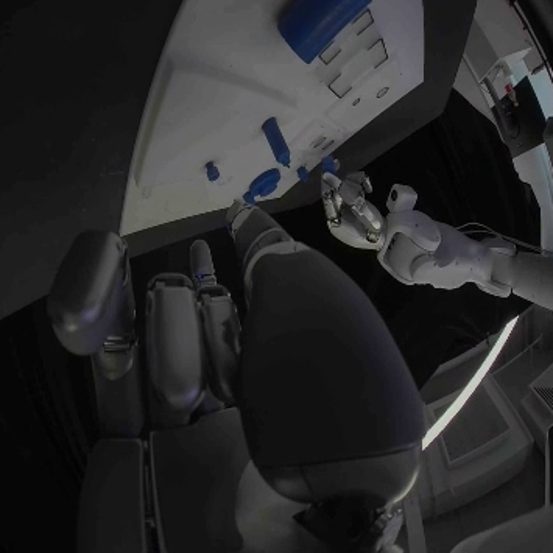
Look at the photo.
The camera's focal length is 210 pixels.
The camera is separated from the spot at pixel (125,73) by 3.3 in.
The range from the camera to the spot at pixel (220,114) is 5.8 in.
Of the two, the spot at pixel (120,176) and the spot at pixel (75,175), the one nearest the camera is the spot at pixel (75,175).
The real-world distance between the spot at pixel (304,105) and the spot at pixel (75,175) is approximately 9.4 in.
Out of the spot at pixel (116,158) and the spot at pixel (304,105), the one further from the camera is the spot at pixel (304,105).
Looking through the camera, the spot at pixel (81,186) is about 4.9 in away.
